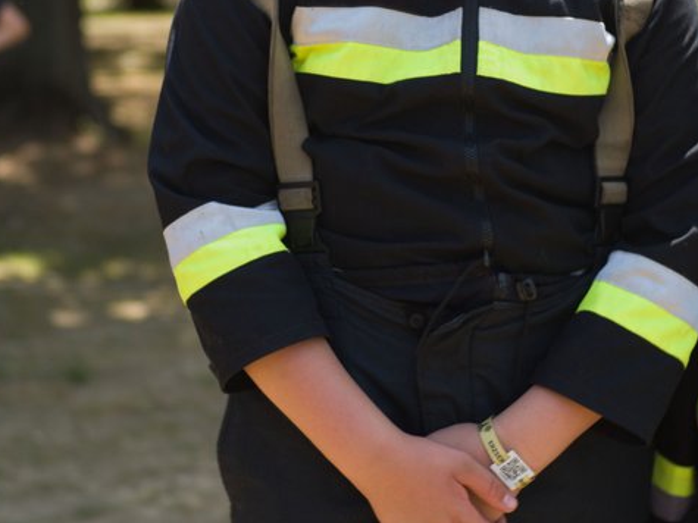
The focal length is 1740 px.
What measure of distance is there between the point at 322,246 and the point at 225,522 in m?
3.35

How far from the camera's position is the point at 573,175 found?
2.33 m

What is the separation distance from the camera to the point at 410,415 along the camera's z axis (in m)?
2.32

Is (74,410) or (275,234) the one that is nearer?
(275,234)

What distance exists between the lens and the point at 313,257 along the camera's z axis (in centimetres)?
232

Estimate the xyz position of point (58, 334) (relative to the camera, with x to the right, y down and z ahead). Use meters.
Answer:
(-1.33, 0.33, 8.15)

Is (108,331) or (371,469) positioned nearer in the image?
(371,469)

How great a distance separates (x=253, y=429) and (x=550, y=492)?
41 centimetres

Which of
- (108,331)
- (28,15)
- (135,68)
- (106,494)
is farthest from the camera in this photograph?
(135,68)

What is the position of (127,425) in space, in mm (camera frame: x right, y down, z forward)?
(-829, 611, 6677)

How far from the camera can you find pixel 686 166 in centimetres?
231

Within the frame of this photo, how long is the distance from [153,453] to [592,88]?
4.25m

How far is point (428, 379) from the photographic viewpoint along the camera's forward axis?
230 centimetres

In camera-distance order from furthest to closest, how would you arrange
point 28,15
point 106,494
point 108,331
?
point 28,15
point 108,331
point 106,494

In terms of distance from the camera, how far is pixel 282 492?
2353 mm

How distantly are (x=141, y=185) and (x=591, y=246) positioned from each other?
995 centimetres

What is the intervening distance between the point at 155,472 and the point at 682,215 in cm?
406

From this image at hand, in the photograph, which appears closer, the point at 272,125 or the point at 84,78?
the point at 272,125

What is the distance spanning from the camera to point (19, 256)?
9944 millimetres

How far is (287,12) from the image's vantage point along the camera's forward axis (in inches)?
90.3

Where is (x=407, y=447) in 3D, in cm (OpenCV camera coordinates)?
(8, 24, 223)

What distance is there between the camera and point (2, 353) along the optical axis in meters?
7.79

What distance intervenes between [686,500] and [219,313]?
79 centimetres
